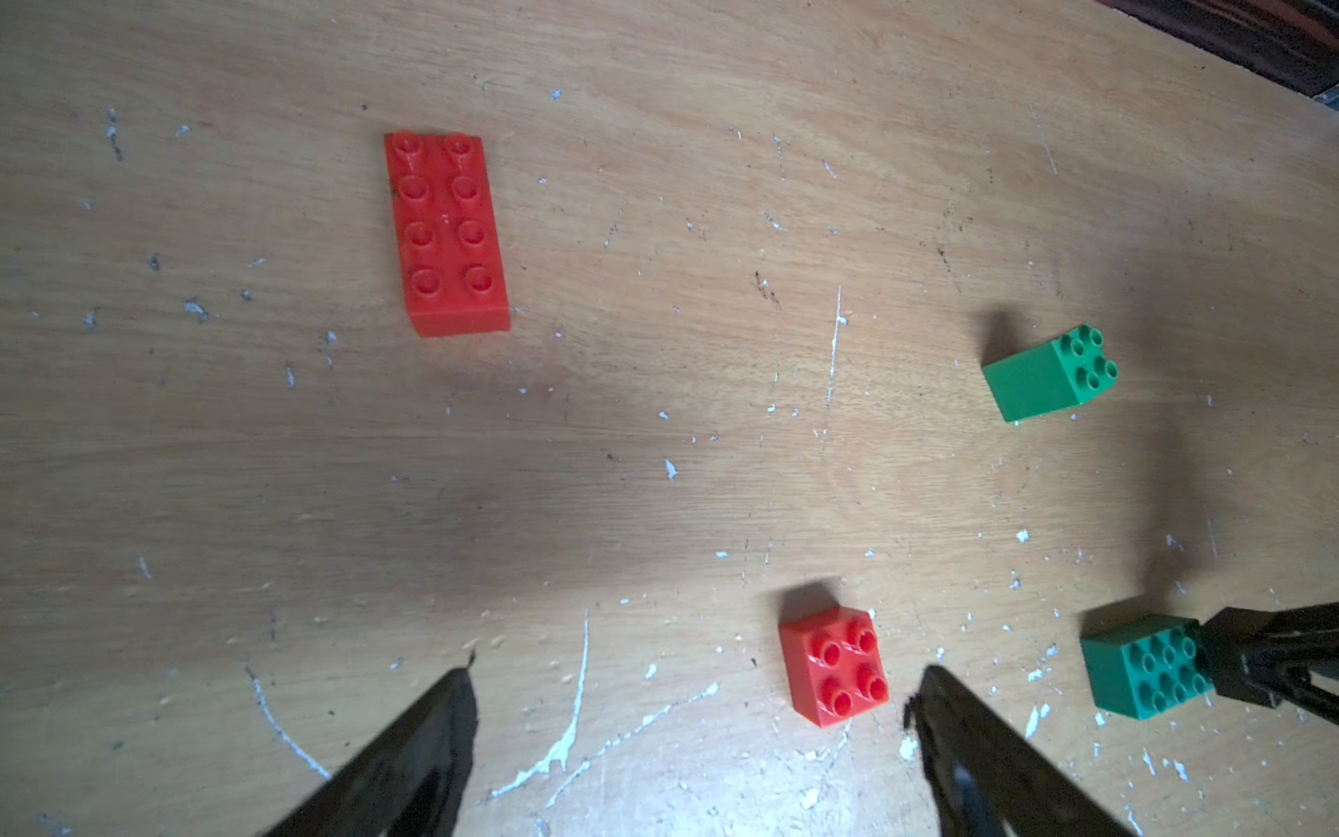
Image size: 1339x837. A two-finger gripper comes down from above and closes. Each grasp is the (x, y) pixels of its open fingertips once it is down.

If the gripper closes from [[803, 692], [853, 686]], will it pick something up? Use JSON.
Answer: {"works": false, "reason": "too_narrow"}

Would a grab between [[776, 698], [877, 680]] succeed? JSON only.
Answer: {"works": true}

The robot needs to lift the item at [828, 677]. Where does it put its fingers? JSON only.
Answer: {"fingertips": [[757, 603], [886, 709]]}

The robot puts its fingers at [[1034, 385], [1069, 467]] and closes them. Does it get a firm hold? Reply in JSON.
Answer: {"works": false, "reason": "finger_hits_object"}

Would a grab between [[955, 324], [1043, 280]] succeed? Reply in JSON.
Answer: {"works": false, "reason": "misses"}

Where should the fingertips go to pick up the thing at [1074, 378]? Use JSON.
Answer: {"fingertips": [[1002, 316], [1059, 446]]}

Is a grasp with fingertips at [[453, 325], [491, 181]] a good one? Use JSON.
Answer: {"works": false, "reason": "too_narrow"}

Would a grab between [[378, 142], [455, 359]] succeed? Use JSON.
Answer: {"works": true}

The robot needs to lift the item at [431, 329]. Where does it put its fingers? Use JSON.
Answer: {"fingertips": [[368, 248], [527, 241]]}

